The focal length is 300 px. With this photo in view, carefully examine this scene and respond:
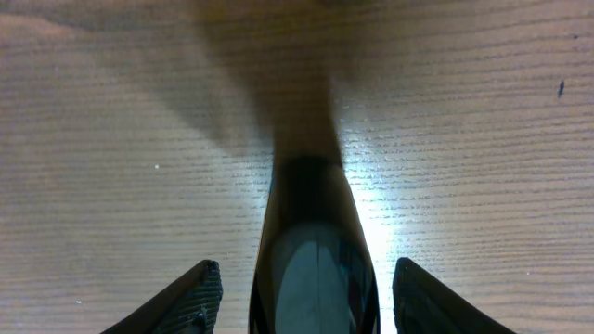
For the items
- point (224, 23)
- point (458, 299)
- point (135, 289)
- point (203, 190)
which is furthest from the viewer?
point (135, 289)

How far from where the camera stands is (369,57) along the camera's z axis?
0.371ft

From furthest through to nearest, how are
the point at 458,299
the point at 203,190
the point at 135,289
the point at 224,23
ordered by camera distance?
the point at 135,289 > the point at 203,190 > the point at 224,23 > the point at 458,299

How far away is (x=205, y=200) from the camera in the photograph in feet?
0.455

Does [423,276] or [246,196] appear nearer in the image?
[423,276]

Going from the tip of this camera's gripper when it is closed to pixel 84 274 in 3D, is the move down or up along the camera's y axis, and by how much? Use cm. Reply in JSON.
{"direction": "down", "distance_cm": 2.2}

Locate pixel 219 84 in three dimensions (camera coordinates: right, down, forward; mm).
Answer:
(-31, -32, 117)

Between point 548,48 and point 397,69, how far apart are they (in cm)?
5.7

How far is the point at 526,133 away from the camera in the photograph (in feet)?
0.414

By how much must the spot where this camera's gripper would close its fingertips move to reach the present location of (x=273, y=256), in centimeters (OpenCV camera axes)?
(-0.6, -1.1, -1.7)

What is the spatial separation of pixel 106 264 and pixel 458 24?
194mm

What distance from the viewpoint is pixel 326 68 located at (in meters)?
0.115

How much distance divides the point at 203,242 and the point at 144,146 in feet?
0.178

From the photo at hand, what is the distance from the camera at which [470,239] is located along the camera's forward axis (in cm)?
15.0

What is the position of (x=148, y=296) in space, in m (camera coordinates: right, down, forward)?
(-0.083, 0.071, 0.164)

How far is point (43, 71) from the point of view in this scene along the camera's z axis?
0.375 feet

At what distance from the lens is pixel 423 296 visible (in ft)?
0.233

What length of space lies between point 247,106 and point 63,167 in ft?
0.286

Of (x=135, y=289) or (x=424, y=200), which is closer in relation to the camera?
(x=424, y=200)

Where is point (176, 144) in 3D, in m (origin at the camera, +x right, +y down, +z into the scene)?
(-0.052, -0.010, 0.127)

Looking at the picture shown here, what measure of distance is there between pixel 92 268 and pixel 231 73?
0.127 m

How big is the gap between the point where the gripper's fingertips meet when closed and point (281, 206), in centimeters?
2.2

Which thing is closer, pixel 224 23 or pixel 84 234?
pixel 224 23

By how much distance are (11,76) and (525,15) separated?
19.4 cm

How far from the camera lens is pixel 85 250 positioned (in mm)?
151

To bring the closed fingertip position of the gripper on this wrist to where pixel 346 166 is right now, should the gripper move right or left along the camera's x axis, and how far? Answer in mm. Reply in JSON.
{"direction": "right", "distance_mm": 21}

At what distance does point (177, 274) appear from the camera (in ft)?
0.516
